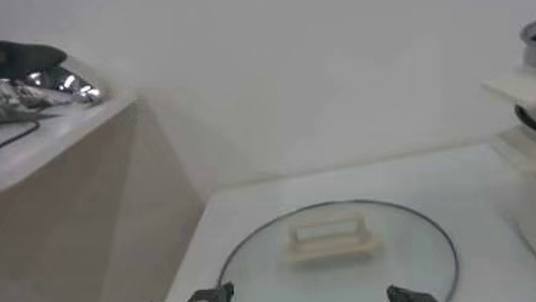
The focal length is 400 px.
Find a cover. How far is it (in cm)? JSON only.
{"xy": [332, 261], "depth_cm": 48.0}
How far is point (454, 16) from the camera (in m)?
0.60
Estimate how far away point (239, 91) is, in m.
0.66
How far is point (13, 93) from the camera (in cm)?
57.3
